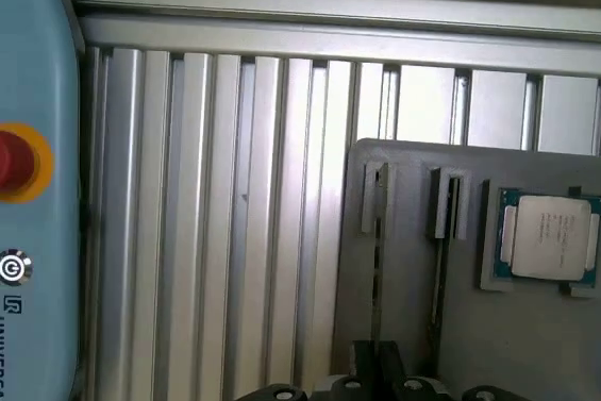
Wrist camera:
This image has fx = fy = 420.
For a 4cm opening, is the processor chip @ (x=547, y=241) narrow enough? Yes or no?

no

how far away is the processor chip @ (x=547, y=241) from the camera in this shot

The camera is 21cm from the processor chip @ (x=547, y=241).

